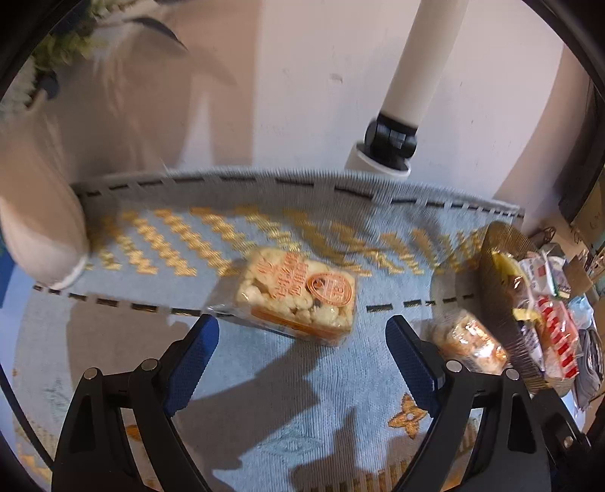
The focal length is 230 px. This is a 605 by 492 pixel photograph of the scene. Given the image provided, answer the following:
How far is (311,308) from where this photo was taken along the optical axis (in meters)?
0.136

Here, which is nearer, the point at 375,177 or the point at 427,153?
the point at 375,177

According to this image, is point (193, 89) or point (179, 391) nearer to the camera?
point (179, 391)

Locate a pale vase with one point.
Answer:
(38, 242)

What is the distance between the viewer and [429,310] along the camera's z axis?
20.9 centimetres

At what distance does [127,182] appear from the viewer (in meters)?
0.150

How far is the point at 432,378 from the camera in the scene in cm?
6.2

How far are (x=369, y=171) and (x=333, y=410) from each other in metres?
0.164

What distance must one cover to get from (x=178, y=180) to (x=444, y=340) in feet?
0.833

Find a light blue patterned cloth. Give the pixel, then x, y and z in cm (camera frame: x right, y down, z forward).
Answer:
(302,396), at (0.1, 9.9, 14.0)

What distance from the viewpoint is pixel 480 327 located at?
14.6cm

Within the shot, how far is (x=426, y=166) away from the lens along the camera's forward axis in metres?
0.229

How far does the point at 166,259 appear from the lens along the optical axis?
0.593 feet

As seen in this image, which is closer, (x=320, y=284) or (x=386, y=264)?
(x=320, y=284)

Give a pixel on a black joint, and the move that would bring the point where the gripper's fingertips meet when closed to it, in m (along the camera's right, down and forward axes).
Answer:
(391, 140), offset (0.058, -0.106, -0.003)

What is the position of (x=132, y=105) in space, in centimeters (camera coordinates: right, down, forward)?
(-15.7, -13.8, 14.2)

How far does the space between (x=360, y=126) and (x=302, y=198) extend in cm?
10.3

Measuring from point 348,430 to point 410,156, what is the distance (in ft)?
0.648

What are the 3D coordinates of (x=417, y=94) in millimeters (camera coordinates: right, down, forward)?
(69, -95, 102)

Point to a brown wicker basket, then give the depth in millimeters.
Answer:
[495, 242], 202 millimeters

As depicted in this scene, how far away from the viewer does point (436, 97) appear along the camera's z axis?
0.540 ft
